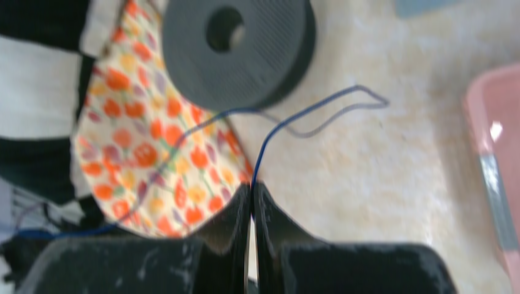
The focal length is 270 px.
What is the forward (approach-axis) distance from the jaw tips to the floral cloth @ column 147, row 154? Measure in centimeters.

19.5 centimeters

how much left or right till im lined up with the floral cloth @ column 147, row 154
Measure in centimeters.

18.1 centimeters to the left

